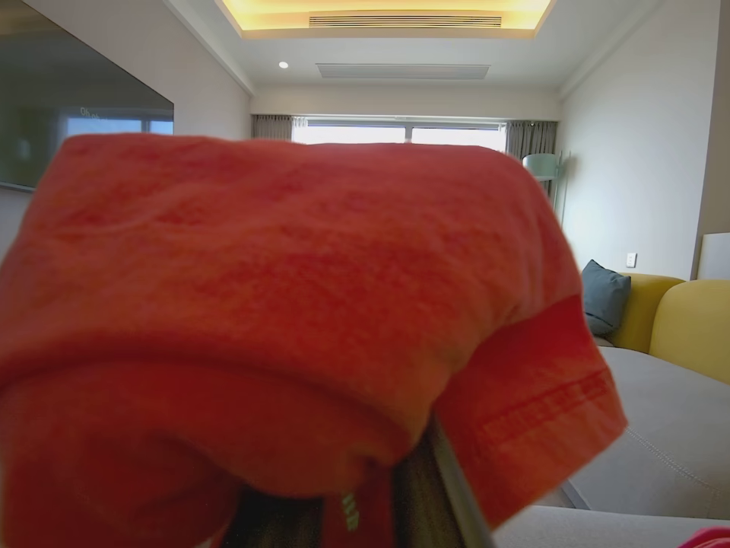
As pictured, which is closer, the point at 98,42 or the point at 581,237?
the point at 98,42

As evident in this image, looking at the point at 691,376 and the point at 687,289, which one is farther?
the point at 687,289

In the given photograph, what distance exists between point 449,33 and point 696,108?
4.829 ft

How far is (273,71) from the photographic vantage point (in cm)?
306.4

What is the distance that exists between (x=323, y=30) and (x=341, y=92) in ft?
2.688

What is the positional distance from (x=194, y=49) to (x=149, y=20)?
457mm

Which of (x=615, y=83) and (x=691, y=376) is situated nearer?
(x=691, y=376)

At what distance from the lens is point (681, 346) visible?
1.256 meters

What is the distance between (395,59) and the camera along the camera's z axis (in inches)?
113.31

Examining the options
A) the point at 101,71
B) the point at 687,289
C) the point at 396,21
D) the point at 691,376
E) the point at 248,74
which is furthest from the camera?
the point at 248,74

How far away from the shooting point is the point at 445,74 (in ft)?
10.126

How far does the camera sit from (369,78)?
317.4 centimetres

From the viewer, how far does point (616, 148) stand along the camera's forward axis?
235.2cm

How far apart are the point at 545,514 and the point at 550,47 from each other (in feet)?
10.146

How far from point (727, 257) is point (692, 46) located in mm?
1097

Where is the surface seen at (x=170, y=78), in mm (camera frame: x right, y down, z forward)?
(-1170, -1176, 2211)

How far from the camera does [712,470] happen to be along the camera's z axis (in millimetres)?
606

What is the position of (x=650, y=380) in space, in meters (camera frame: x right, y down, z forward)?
(0.772, 0.289, 1.016)

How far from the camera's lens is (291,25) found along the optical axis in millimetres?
2465

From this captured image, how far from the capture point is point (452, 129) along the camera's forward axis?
3.422 m

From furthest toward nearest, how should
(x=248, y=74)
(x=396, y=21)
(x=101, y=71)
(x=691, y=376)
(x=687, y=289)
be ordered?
(x=248, y=74), (x=396, y=21), (x=101, y=71), (x=687, y=289), (x=691, y=376)

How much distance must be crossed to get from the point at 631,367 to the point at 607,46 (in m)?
2.440

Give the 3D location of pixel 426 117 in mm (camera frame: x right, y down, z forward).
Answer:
(537, -1353, 3273)
